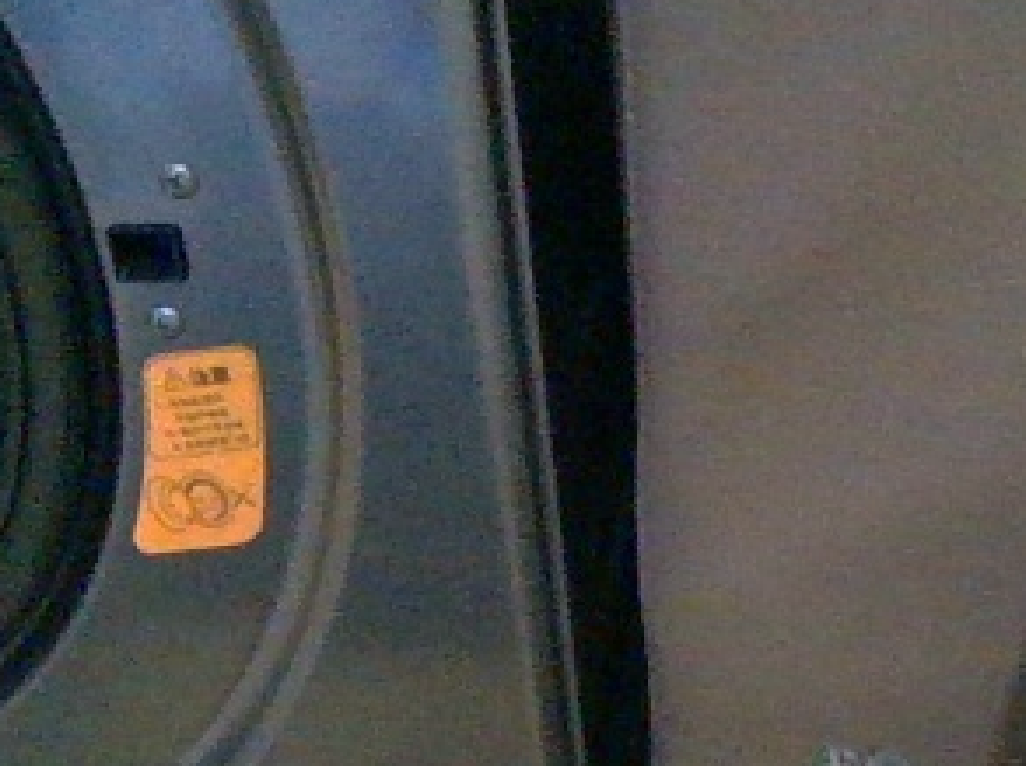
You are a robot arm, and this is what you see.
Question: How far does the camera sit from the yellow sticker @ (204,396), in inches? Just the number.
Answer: 14.3

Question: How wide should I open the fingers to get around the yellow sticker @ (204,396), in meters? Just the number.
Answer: 0.033

